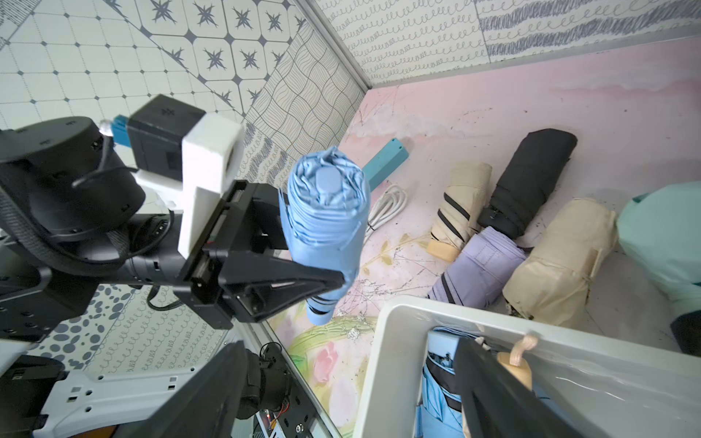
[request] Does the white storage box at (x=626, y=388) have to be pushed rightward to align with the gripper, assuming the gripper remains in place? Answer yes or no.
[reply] no
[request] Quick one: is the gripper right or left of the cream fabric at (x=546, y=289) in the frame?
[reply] left
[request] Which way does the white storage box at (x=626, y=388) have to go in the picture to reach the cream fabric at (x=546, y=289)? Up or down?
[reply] up
